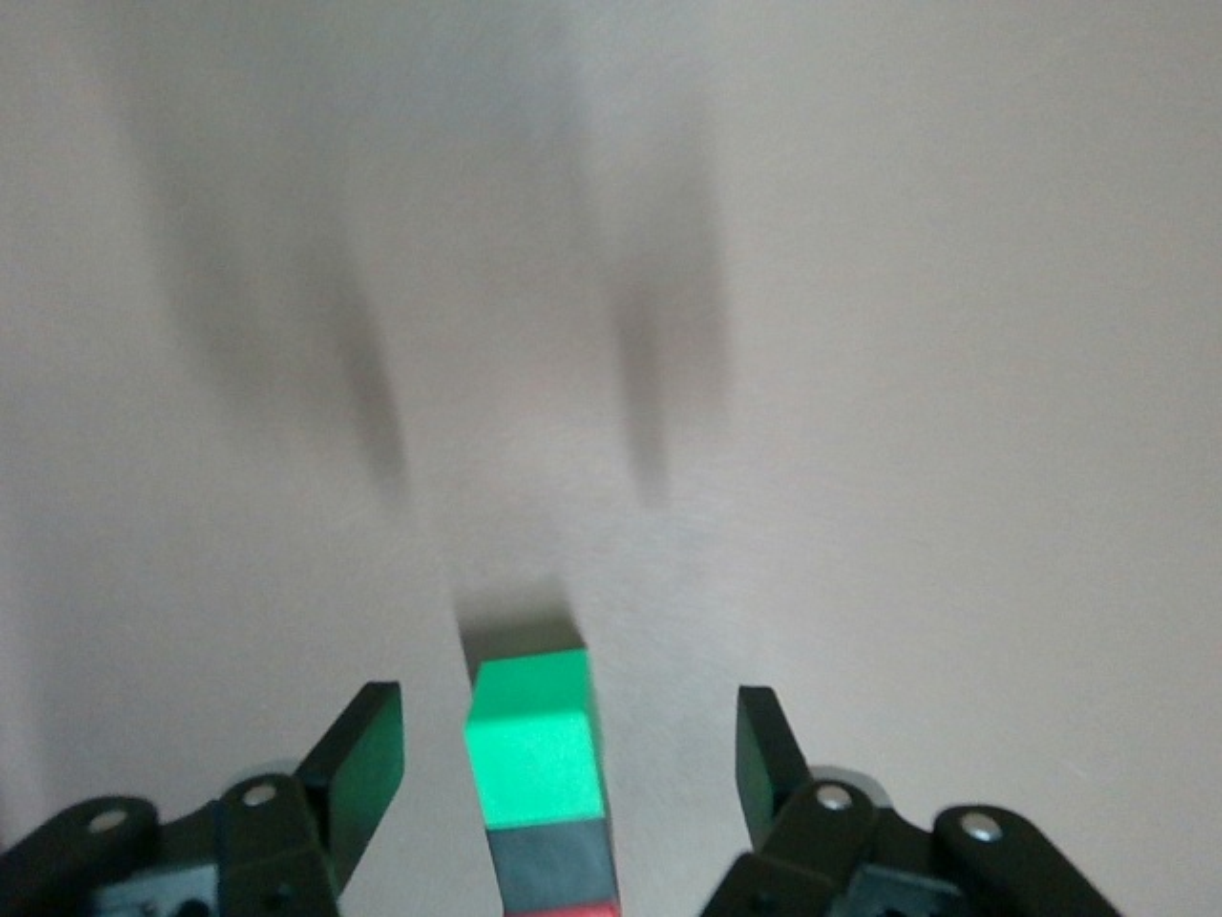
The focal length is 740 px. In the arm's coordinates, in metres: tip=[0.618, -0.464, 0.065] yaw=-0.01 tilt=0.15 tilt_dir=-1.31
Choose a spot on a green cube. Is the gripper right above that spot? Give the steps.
Green cube: at (535, 753)
Going straight down, the gripper lands at: (571, 704)
Gap right in the image ≈ -0.009 m
Gap up in the image ≈ -0.011 m
Image right, in the arm's axes = (cos(yaw), sin(yaw)) = (cos(-0.01), sin(-0.01)) = (1.000, -0.010)
Image up, in the arm's axes = (-sin(yaw), cos(yaw)) = (0.010, 1.000)
Move = gap right · image right + gap up · image up = -0.009 · (1.000, -0.010) + (-0.011) · (0.010, 1.000) = (-0.009, -0.011) m
Goal = tip + move = (0.618, -0.464) + (-0.009, -0.011) = (0.609, -0.475) m
Length of the move = √((-0.009)² + (-0.011)²) = 0.014 m
Lined up (within 0.02 m)? 0.014 < 0.02, so yes
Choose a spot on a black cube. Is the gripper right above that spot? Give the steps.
Black cube: at (556, 868)
Going straight down, the gripper lands at: (571, 704)
Gap right in the image ≈ -0.005 m
Gap up in the image ≈ -0.045 m
Image right, in the arm's axes = (cos(yaw), sin(yaw)) = (cos(-0.01), sin(-0.01)) = (1.000, -0.010)
Image up, in the arm's axes = (-sin(yaw), cos(yaw)) = (0.010, 1.000)
Move = gap right · image right + gap up · image up = -0.005 · (1.000, -0.010) + (-0.045) · (0.010, 1.000) = (-0.005, -0.045) m
Goal = tip + move = (0.618, -0.464) + (-0.005, -0.045) = (0.613, -0.509) m
Length of the move = √((-0.005)² + (-0.045)²) = 0.045 m
Lined up (within 0.02 m)? 0.045 ≥ 0.02, so no
